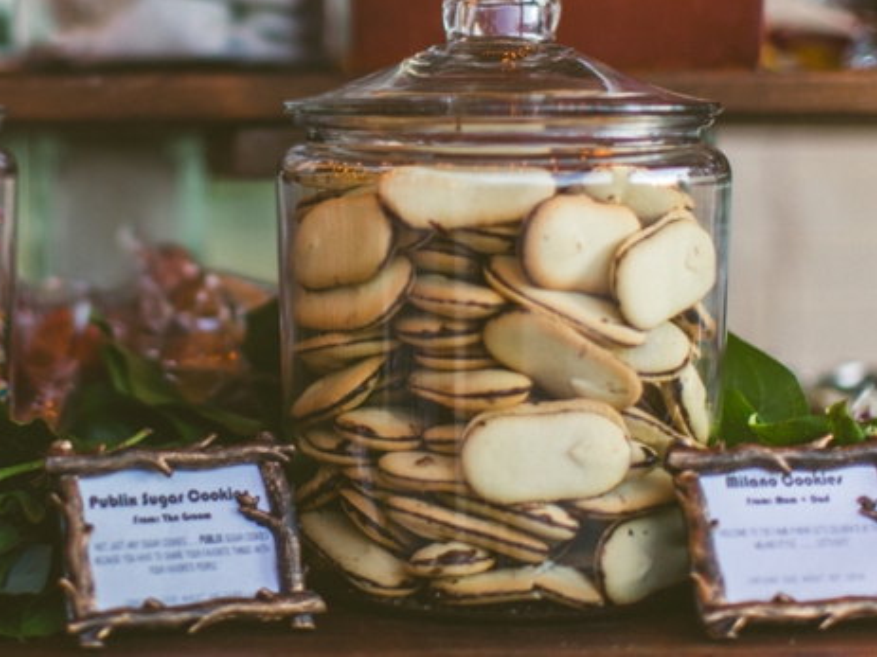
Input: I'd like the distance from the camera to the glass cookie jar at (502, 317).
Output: 29.2 inches or so.
